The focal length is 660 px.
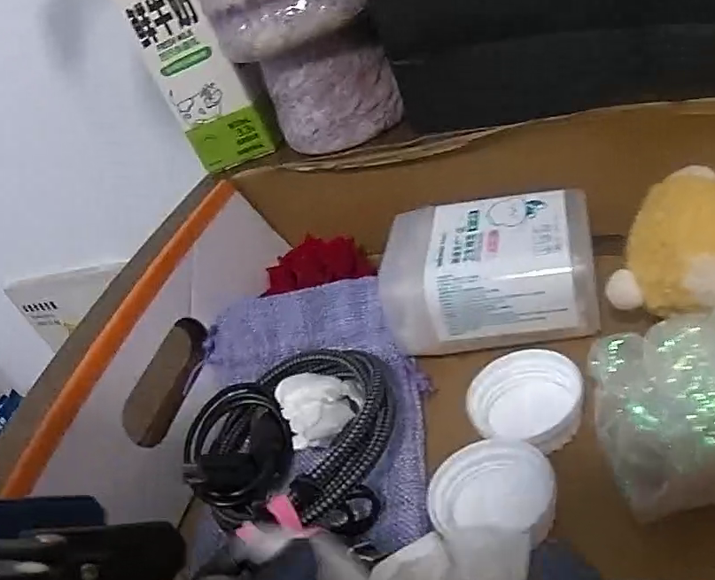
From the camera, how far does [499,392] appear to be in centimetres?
22.8

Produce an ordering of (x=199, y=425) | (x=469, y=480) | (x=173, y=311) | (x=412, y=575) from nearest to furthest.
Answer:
(x=412, y=575)
(x=469, y=480)
(x=199, y=425)
(x=173, y=311)

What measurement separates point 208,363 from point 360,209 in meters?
0.105

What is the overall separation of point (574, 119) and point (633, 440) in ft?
0.482

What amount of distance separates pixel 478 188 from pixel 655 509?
171 mm

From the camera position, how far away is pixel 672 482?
0.528 ft

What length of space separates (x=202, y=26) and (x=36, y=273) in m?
0.758

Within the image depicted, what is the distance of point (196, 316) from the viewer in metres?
0.305

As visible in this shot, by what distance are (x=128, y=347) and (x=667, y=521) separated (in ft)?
0.724

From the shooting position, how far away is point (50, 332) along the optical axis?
1204mm

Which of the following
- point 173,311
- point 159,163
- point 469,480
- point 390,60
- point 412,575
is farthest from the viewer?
point 159,163

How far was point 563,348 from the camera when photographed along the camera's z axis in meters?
0.245

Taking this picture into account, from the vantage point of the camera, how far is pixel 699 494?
159 mm

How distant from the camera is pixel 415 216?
0.288 m

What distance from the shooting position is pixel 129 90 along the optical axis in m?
0.708

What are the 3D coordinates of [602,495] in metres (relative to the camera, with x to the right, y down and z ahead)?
(0.078, 0.064, 0.192)

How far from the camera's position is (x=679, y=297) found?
212 millimetres

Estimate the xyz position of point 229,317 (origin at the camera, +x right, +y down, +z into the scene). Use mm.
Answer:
(-59, 12, 302)

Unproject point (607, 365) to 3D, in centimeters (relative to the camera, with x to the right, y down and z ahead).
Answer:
(7.4, 2.1, 18.6)

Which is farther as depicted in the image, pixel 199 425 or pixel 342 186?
pixel 342 186

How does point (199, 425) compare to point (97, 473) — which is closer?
point (97, 473)

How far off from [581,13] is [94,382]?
0.330 metres

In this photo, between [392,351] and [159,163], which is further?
[159,163]
